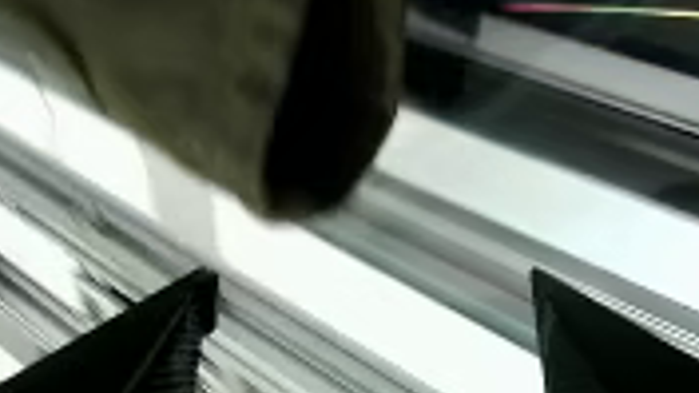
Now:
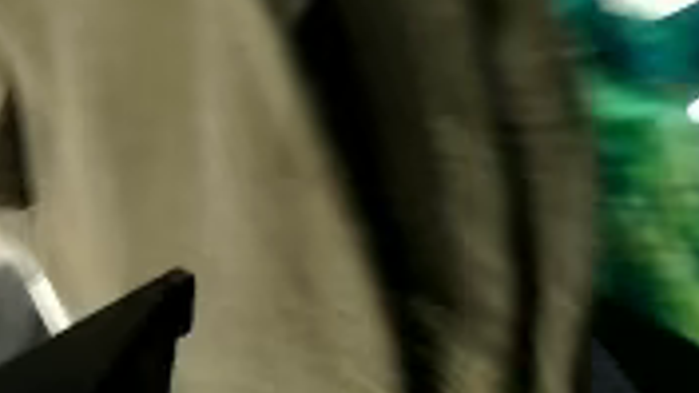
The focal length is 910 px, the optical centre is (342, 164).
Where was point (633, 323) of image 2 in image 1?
on the gripper
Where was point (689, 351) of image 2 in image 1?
on the gripper
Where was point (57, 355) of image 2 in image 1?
on the gripper
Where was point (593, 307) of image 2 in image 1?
on the gripper
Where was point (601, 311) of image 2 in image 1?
on the gripper
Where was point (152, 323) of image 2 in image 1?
on the gripper
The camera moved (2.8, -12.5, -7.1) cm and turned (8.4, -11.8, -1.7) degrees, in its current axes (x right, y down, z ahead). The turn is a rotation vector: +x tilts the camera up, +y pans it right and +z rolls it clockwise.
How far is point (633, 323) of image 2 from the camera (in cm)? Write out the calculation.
Same point in image 1: it moves with the camera, so can't triangulate
Depth by eye: about 13.0 cm
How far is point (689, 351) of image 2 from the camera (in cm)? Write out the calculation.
Same point in image 1: it moves with the camera, so can't triangulate
Depth by eye: about 12.0 cm
